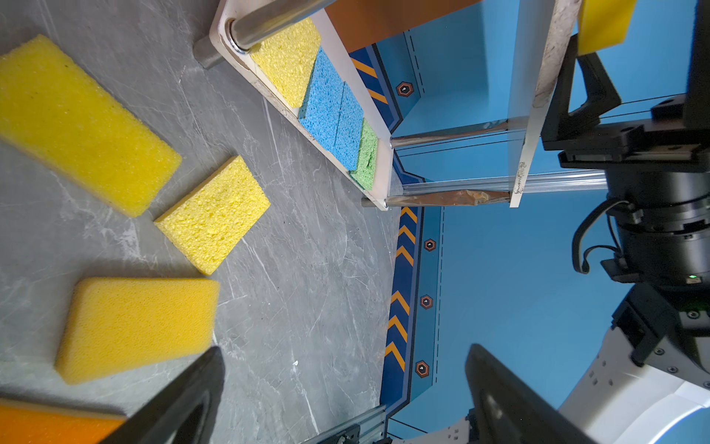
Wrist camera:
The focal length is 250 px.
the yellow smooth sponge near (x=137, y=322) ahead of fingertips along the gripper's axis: 9.5 cm.
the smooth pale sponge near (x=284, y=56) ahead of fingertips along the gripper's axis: 28.6 cm.
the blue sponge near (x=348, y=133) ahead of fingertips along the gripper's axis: 38.9 cm.
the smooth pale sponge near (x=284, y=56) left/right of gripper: Left.
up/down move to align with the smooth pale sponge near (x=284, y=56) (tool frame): 11.6 cm up.
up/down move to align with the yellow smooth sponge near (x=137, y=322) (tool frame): 8.5 cm down.
